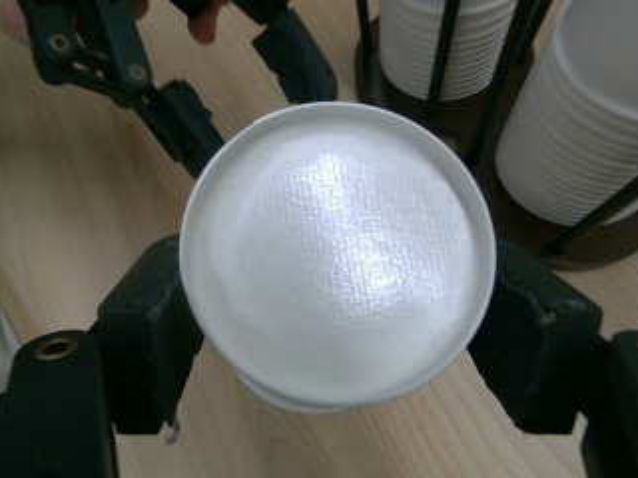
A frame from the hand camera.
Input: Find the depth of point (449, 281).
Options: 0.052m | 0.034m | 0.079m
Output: 0.079m
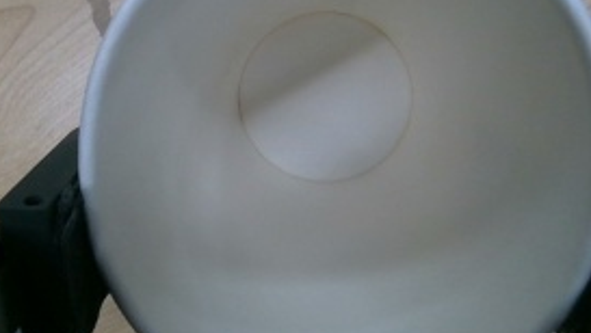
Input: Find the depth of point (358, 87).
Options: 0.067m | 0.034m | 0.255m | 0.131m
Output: 0.131m
